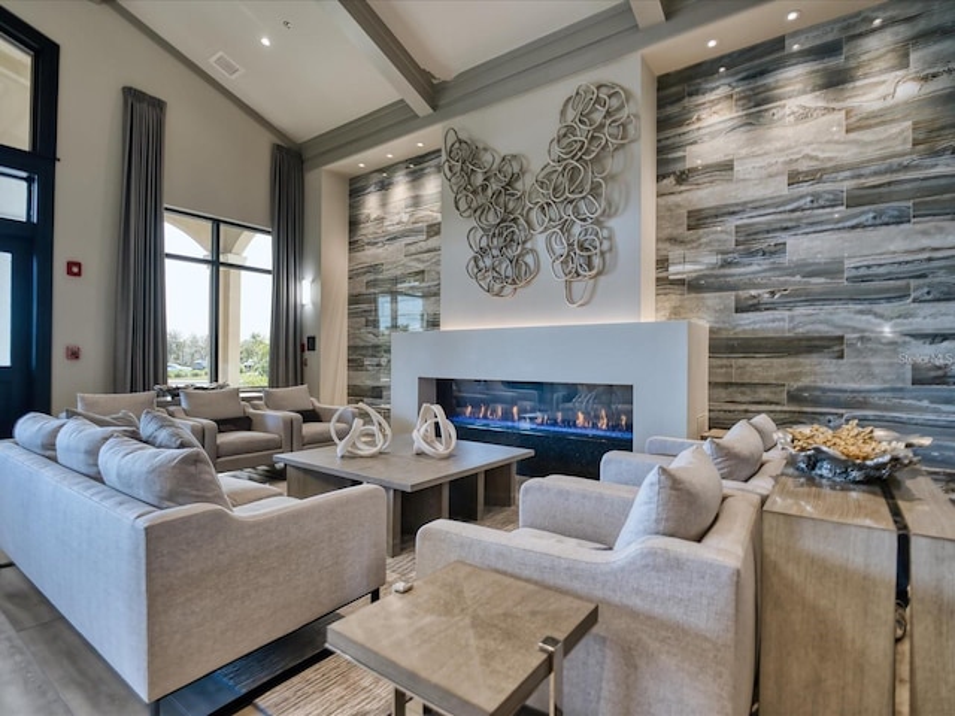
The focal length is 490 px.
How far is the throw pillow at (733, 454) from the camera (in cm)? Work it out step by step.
Endpoints: (726, 432), (752, 476)
True size ≈ 22.4 cm
Size in the image = √((752 - 726)² + (476 - 432)²) = 51 px
Distance from the camera = focal length × true size / size in the image = 490 × 22.4 / 51 = 215.2 cm
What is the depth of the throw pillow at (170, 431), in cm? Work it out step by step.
Endpoints: (138, 424), (202, 445)
True size ≈ 29.4 cm
Size in the image = √((202 - 138)² + (445 - 424)²) = 67 px
Distance from the camera = focal length × true size / size in the image = 490 × 29.4 / 67 = 215.0 cm
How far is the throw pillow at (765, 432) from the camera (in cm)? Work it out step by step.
Endpoints: (757, 414), (775, 446)
True size ≈ 21.2 cm
Size in the image = √((775 - 757)² + (446 - 414)²) = 37 px
Distance from the camera = focal length × true size / size in the image = 490 × 21.2 / 37 = 280.8 cm
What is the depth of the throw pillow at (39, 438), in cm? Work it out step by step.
Endpoints: (14, 426), (57, 438)
True size ≈ 22.3 cm
Size in the image = √((57 - 14)² + (438 - 426)²) = 45 px
Distance from the camera = focal length × true size / size in the image = 490 × 22.3 / 45 = 242.8 cm
